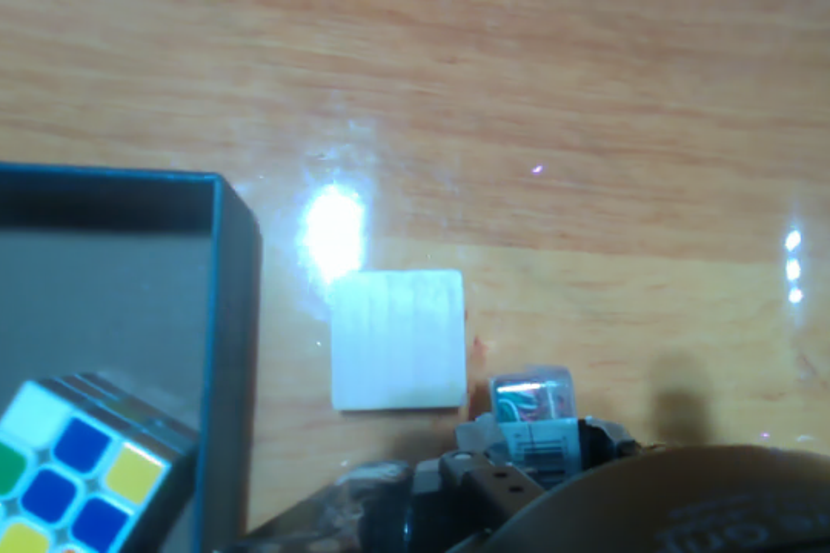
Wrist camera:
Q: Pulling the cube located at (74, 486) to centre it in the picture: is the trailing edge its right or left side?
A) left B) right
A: A
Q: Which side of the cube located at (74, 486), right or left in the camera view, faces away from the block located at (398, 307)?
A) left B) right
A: A
